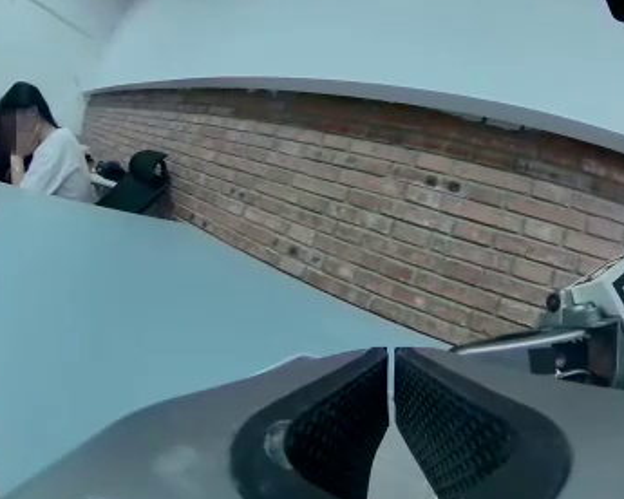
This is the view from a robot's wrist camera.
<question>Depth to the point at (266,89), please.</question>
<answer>About 118.4 centimetres</answer>
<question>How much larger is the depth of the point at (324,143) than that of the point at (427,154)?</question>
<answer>About 20.8 centimetres</answer>
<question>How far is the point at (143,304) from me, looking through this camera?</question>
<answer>About 46.9 centimetres</answer>
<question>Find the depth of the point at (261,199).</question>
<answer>About 111.5 centimetres</answer>
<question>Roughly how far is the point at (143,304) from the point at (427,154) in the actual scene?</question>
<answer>About 82.5 centimetres</answer>
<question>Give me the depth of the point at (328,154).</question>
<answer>About 97.1 centimetres</answer>
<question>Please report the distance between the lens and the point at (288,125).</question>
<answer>About 108.7 centimetres</answer>
